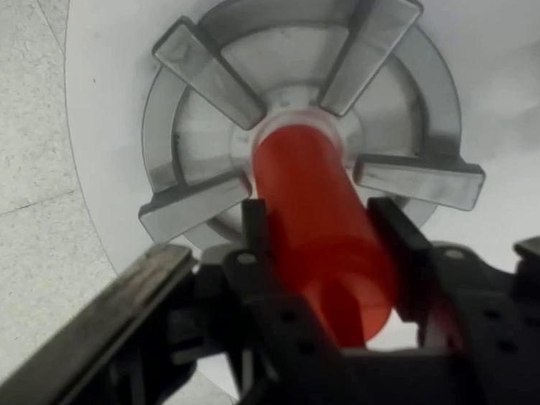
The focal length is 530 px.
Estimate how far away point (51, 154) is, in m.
0.756
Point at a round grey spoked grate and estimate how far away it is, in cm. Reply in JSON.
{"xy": [282, 55], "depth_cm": 20.5}
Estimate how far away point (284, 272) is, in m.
0.129
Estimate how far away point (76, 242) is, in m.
0.817
